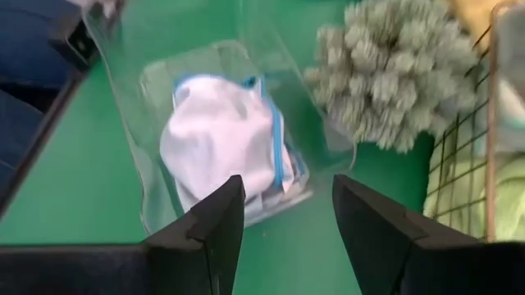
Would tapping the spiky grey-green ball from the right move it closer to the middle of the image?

yes

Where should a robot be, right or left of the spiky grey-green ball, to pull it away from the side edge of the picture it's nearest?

left

